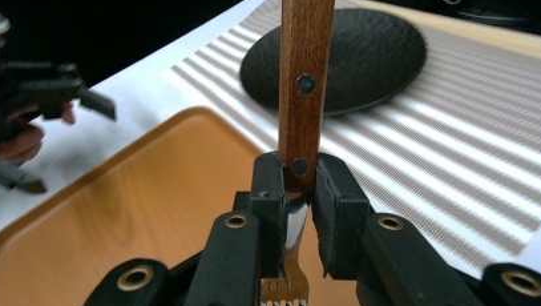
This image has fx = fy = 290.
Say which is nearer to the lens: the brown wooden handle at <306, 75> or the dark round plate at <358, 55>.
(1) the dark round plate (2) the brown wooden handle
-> (2) the brown wooden handle
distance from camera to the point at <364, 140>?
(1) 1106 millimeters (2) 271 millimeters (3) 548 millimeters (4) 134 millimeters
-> (2) 271 millimeters
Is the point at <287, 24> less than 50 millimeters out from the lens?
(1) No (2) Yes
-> (1) No
